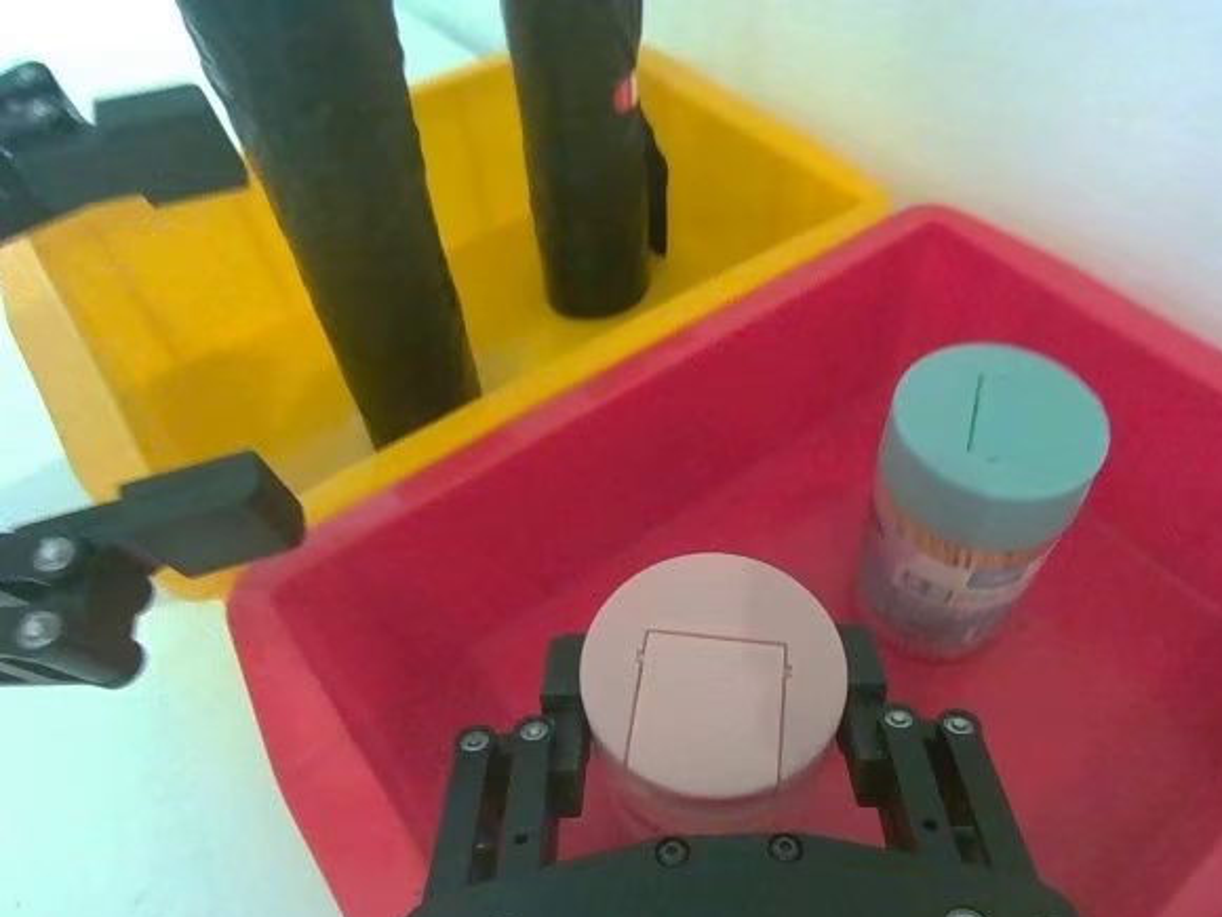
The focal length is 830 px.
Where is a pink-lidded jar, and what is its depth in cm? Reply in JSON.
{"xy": [715, 671], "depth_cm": 15.3}
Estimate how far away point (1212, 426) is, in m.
0.219
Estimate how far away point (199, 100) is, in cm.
14.1
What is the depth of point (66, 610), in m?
0.103
